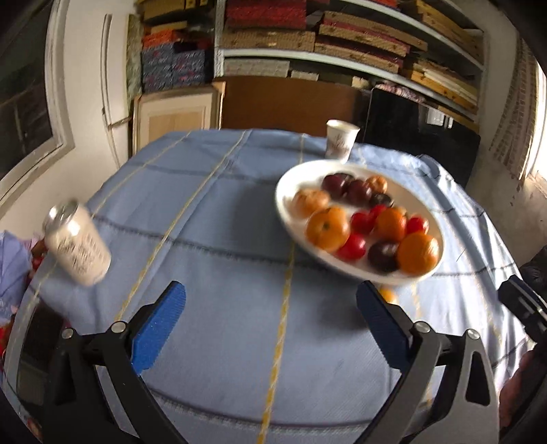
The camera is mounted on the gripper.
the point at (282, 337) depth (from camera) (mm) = 168
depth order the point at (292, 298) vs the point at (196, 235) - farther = point at (196, 235)
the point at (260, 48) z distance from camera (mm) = 894
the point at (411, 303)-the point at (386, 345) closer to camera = point at (386, 345)
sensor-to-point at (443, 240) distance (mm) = 222
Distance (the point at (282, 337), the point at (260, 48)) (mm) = 1336
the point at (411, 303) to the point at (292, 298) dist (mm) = 143
